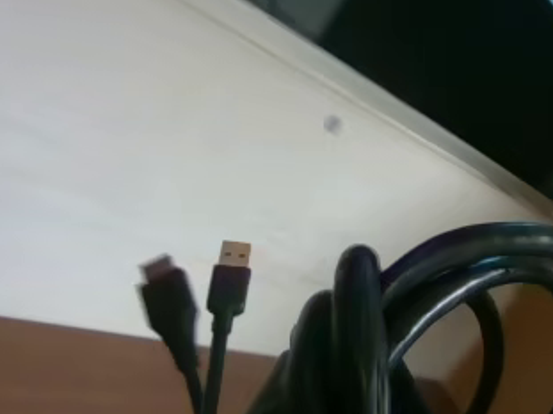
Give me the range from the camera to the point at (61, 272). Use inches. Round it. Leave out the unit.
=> 24
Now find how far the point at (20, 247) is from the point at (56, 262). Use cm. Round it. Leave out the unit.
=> 4
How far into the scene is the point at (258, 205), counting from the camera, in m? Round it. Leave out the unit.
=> 0.67
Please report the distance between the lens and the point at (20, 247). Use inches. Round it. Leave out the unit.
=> 23
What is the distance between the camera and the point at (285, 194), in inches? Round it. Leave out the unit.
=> 27
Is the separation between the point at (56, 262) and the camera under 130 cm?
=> yes
